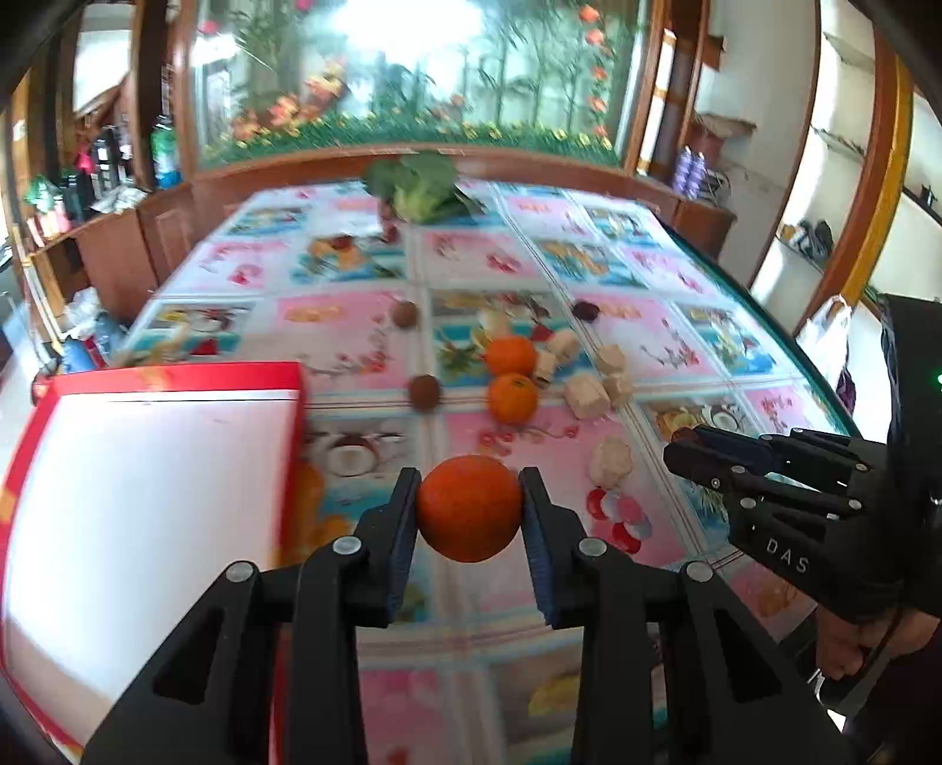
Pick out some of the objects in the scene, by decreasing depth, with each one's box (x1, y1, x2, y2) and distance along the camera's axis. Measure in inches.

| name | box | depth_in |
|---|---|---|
| purple bottle | [685, 152, 706, 200] | 43.3 |
| purple bottle | [672, 146, 694, 195] | 43.3 |
| brown round nut | [378, 200, 397, 221] | 17.5 |
| green leafy vegetable | [363, 152, 482, 224] | 16.3 |
| brown round nut | [379, 221, 399, 244] | 15.7 |
| brown round nut | [572, 301, 600, 323] | 12.2 |
| brown round nut | [389, 301, 419, 329] | 10.8 |
| brown round nut | [407, 375, 442, 413] | 8.5 |

